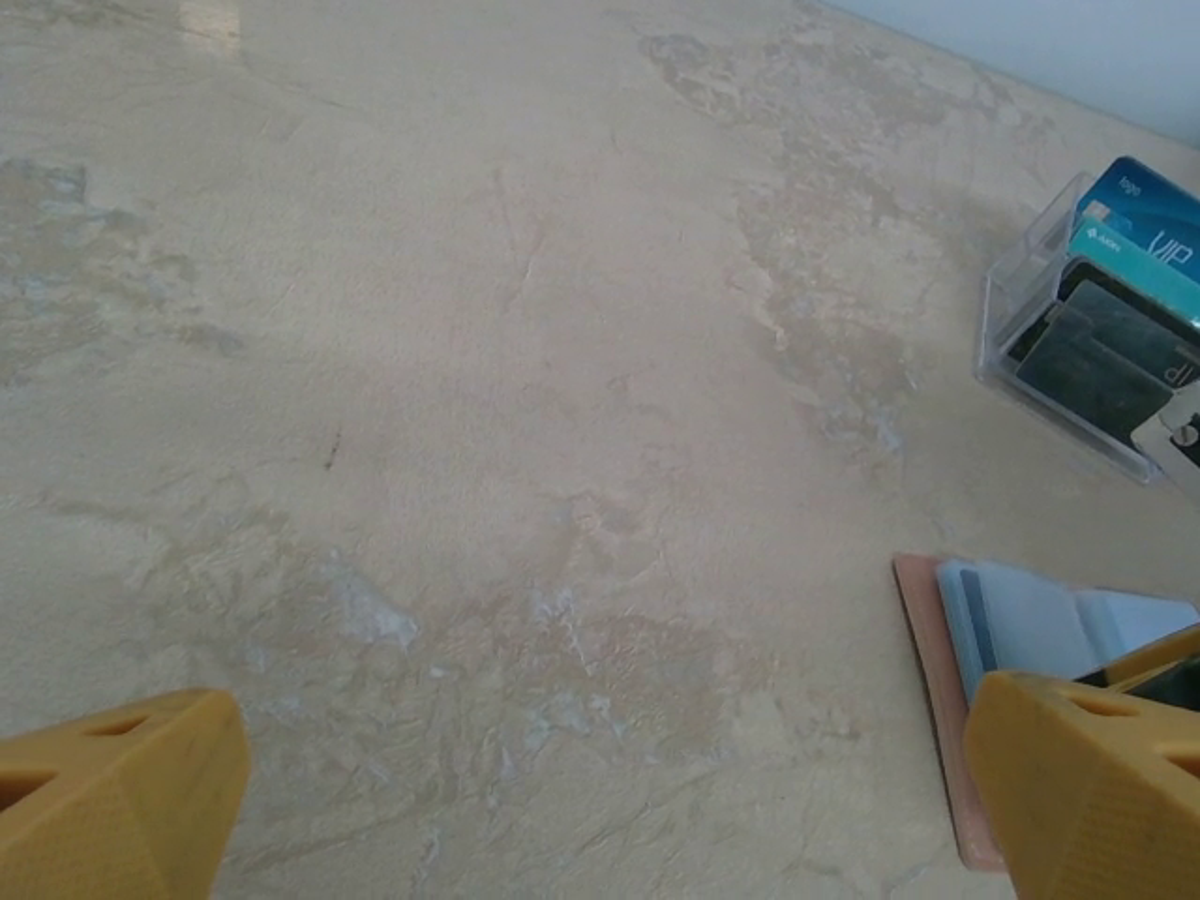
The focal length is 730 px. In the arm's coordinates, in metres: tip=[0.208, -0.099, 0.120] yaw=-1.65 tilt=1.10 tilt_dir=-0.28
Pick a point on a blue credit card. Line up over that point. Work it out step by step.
Blue credit card: pixel (1135, 201)
Where the gripper would land: (438, 824)
Gap right in the picture ≈ 0.307 m
Gap up in the picture ≈ 0.290 m
Picture right, in the arm's axes = (cos(yaw), sin(yaw)) = (cos(-1.65), sin(-1.65)) = (-0.079, -0.997)
Picture up, in the arm's axes = (-sin(yaw), cos(yaw)) = (0.997, -0.079)
Move = gap right × picture right + gap up × picture up = 0.307 × (-0.079, -0.997) + 0.290 × (0.997, -0.079) = (0.265, -0.329) m
New position = tip + move = (0.208, -0.099) + (0.265, -0.329) = (0.473, -0.428) m
Distance to move = √(0.265² + (-0.329)²) = 0.422 m
Lined up to begin with (within 0.02 m)? 0.422 ≥ 0.02, so no
